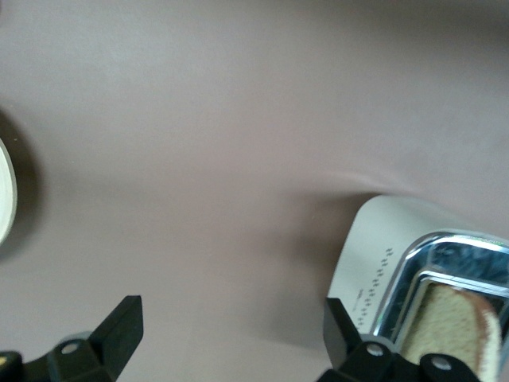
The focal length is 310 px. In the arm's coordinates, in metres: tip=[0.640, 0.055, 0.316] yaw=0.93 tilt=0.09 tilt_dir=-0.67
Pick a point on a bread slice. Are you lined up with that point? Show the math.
Bread slice: at (455, 322)
Where the gripper would land: (247, 189)
Offset right in the picture ≈ 0.223 m
Offset up in the picture ≈ -0.113 m
Picture right, in the arm's axes = (cos(yaw), sin(yaw)) = (cos(0.93), sin(0.93)) = (0.598, 0.802)
Picture up, in the arm's axes = (-sin(yaw), cos(yaw)) = (-0.802, 0.598)
Move = offset right × picture right + offset up × picture up = 0.223 × (0.598, 0.802) + (-0.113) × (-0.802, 0.598) = (0.224, 0.111) m
Goal = tip + move = (0.640, 0.055) + (0.224, 0.111) = (0.864, 0.166) m
Distance to move = √(0.224² + 0.111²) = 0.250 m
Lined up (within 0.02 m)? 0.250 ≥ 0.02, so no
